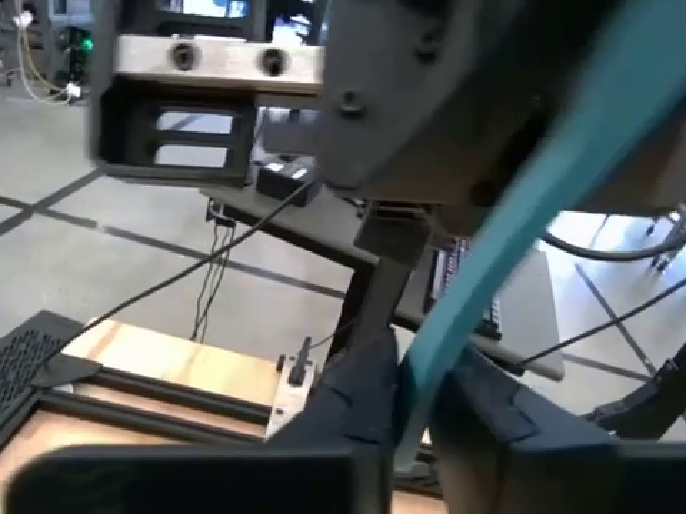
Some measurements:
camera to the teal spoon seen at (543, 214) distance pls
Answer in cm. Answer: ~6.1 cm
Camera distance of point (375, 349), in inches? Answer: ~3.6 in
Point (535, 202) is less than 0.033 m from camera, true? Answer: No
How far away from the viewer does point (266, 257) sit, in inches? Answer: ~105.3 in
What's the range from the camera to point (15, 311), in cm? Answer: ~184.6 cm
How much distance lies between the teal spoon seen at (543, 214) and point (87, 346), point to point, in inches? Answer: ~29.3 in
